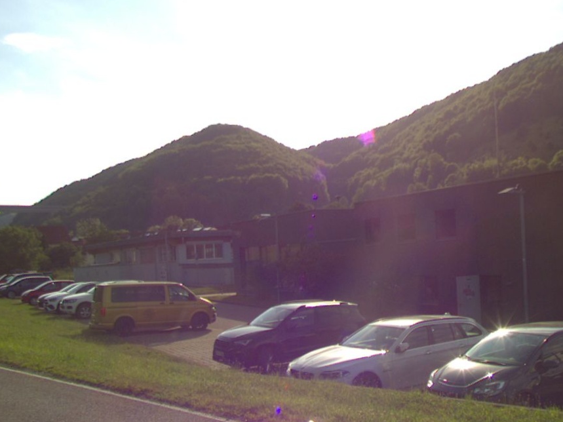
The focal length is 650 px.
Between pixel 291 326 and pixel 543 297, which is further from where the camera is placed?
pixel 543 297

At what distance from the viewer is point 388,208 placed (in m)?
31.1

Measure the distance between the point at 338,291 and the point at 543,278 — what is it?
43.1ft

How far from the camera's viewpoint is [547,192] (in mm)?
23291

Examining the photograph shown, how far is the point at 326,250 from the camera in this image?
116 ft

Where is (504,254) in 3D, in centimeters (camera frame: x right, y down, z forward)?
(863, 165, 2499)

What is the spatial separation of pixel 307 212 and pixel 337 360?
83.5ft

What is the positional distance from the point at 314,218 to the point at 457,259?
36.8ft

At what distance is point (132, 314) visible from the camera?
2432 centimetres

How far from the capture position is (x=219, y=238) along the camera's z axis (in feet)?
211

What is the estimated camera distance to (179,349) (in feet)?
69.6

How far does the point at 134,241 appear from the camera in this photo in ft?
231

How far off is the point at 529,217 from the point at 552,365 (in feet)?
49.2

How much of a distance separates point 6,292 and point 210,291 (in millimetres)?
15608

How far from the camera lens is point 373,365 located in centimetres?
1176

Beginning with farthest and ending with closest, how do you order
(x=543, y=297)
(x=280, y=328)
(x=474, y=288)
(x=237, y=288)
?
(x=237, y=288), (x=474, y=288), (x=543, y=297), (x=280, y=328)

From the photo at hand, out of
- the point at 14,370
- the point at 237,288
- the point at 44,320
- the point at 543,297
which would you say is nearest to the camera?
the point at 14,370

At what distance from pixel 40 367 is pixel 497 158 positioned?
1369 inches

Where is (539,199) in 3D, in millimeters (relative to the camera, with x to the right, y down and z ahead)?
(9387, -390, 23628)

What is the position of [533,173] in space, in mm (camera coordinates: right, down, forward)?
(9230, -1307, 23742)

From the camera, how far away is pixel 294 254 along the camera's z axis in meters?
34.8

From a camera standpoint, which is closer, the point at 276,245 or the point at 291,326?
the point at 291,326

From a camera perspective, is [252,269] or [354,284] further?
[252,269]
